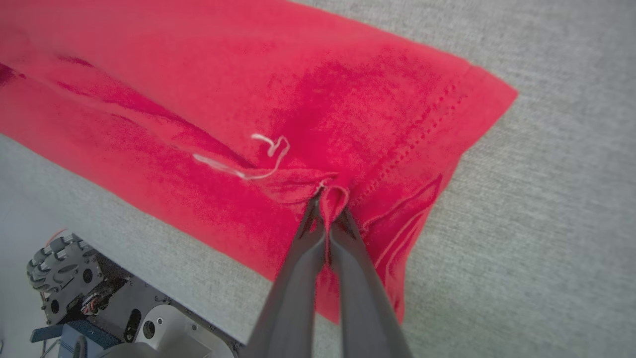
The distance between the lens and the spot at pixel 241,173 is 11cm.
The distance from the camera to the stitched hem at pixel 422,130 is 9cm.
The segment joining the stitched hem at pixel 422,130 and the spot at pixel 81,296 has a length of 61cm.
